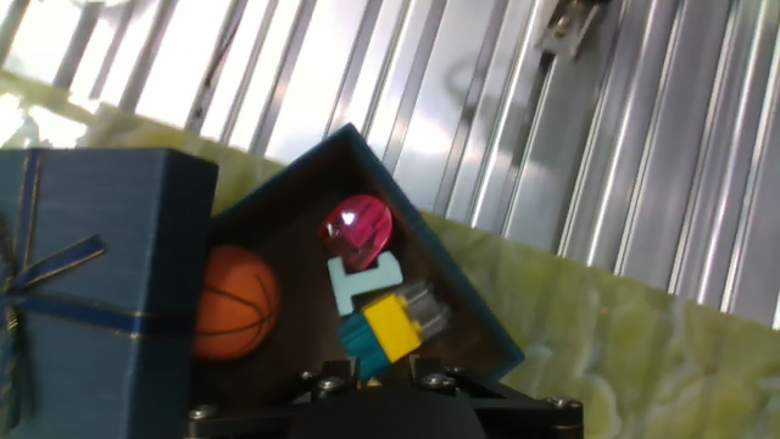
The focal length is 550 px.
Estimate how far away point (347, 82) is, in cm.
34.7
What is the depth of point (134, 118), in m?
0.325
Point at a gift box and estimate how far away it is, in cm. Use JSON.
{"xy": [99, 303], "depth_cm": 22.7}
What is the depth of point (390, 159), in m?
0.344
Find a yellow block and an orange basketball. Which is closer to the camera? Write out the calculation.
Yellow block: at (396, 333), depth ≈ 29.3 cm
Orange basketball: at (239, 298), depth ≈ 26.3 cm
Comparison: 26.3 < 29.3
Answer: orange basketball
